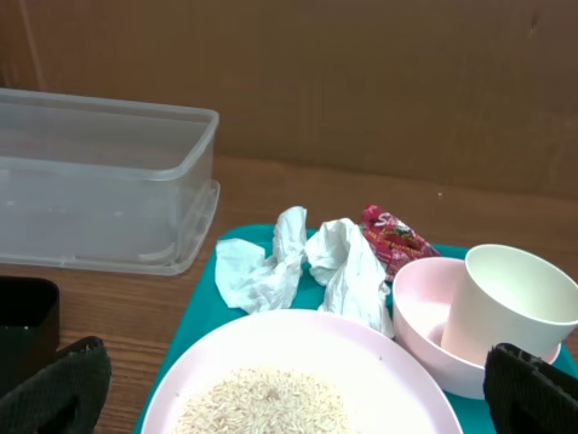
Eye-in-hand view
Which vertical rule-of-thirds line is the red wrapper nearer to: left or right?
right

With y growing downward, would a filter keeping objects whose y is greater than the y of the red wrapper keep the cup?
yes

A list sorted from nearest to farthest from the camera puts the cup before the red wrapper. Is that order correct or wrong?
correct

If the camera fired its flash, would the cup catch more of that light than the red wrapper?
yes

Nudge the red wrapper a little leftward in the picture: are the cup and the red wrapper then closer together or further apart?
further apart

To push the cup aside, should the gripper travel along the left or right part of the frame?
right

